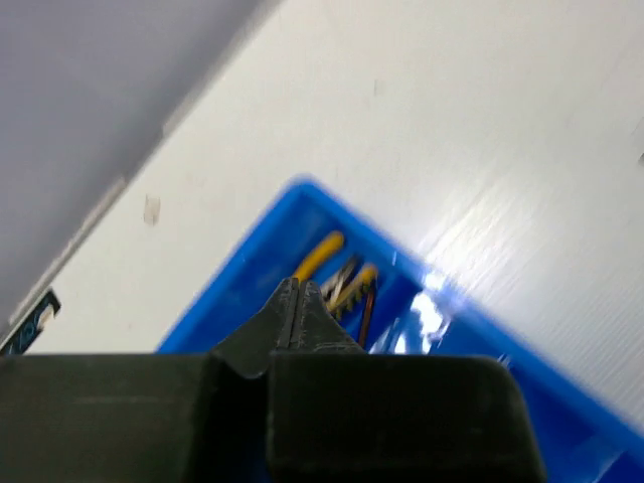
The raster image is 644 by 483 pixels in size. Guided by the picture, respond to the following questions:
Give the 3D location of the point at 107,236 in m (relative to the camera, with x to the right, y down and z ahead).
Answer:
(-0.234, -0.010, 0.443)

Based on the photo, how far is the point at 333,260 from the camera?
32.8 cm

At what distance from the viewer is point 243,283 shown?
0.940 feet

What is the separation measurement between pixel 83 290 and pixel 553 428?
1.499ft

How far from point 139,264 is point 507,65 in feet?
1.288

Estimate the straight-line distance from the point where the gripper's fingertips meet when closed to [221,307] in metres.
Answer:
0.153

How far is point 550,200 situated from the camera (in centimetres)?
28.5

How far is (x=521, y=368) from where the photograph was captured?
204 millimetres

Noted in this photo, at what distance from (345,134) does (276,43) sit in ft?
0.473

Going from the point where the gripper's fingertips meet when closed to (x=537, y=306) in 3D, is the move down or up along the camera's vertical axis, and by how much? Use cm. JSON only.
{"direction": "down", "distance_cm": 2.6}

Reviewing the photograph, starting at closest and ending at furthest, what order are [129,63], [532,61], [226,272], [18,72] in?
[226,272] < [532,61] < [18,72] < [129,63]

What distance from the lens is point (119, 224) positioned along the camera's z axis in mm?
440

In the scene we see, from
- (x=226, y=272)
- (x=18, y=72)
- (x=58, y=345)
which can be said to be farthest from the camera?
(x=58, y=345)

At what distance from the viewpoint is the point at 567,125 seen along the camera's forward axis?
0.293 metres

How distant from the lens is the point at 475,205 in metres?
0.304

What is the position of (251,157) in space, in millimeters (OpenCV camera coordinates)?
(-63, -88, 394)

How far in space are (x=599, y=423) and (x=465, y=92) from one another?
0.256 metres

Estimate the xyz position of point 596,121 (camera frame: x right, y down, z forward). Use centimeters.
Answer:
(20.6, -9.1, 28.6)

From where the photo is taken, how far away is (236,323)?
31.4 cm

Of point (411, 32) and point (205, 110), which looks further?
point (205, 110)

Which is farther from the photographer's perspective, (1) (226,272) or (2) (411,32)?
(2) (411,32)

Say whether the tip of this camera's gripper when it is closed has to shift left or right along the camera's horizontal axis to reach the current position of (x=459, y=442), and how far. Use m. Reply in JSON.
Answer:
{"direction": "right", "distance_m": 0.016}

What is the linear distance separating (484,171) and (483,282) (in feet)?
0.286

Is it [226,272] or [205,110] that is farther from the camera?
[205,110]

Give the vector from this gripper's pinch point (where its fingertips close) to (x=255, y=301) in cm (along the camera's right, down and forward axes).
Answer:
(-4.2, 2.8, 16.4)

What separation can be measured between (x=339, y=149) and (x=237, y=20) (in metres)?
0.224

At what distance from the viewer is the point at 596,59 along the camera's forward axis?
0.969 ft
